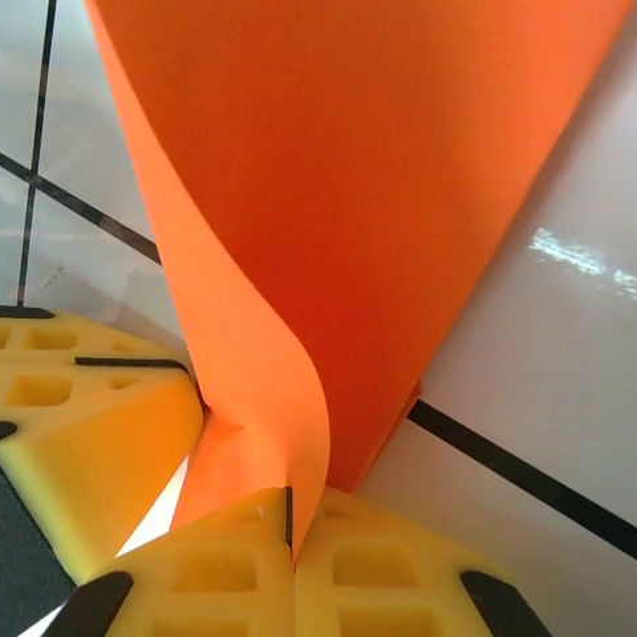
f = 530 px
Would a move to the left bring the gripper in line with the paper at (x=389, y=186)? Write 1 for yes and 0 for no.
0
